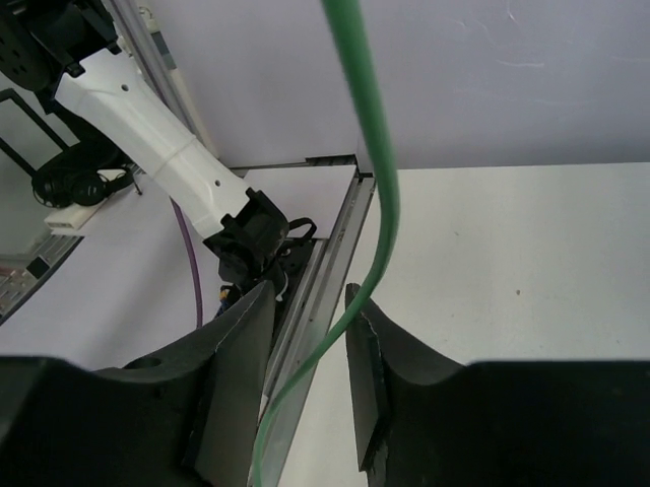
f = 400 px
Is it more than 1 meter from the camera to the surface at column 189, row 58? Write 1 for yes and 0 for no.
0
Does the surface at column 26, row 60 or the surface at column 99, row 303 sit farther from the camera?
the surface at column 99, row 303
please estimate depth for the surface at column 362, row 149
0.71 meters
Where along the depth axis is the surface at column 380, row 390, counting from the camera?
0.06 meters
